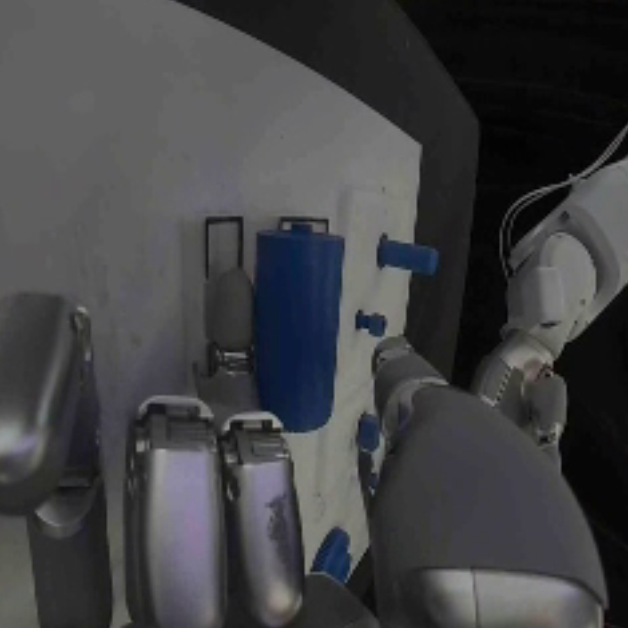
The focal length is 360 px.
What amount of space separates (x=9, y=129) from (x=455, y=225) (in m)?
0.52

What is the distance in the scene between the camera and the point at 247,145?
0.15m

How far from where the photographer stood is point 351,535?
34.1cm

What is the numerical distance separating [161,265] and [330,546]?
0.24 m

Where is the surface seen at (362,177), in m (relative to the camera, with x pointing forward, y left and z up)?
(0.232, -0.032, 0.072)

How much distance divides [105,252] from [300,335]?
3.15 inches

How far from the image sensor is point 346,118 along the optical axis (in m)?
0.21

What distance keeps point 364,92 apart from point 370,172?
44 millimetres

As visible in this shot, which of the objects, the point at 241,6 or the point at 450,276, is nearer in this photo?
the point at 241,6

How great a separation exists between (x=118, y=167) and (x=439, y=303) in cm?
44.6

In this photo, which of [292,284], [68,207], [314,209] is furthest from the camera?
[314,209]

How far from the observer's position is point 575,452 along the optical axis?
75.1cm

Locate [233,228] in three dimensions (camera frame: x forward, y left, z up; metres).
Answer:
(0.139, 0.031, 0.027)

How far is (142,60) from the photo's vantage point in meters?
0.10

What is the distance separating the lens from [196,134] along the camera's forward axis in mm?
125

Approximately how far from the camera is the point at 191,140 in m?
0.12

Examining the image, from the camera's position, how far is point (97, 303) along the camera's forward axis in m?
0.10

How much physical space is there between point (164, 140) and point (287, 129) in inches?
2.71

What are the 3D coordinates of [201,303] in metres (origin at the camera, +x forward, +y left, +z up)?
(0.138, 0.044, 0.004)

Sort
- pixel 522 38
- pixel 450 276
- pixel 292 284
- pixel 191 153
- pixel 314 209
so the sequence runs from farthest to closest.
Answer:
pixel 522 38
pixel 450 276
pixel 314 209
pixel 292 284
pixel 191 153

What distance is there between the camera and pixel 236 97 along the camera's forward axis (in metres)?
0.14

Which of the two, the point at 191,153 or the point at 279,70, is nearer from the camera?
the point at 191,153

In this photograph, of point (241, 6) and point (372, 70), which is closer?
point (241, 6)
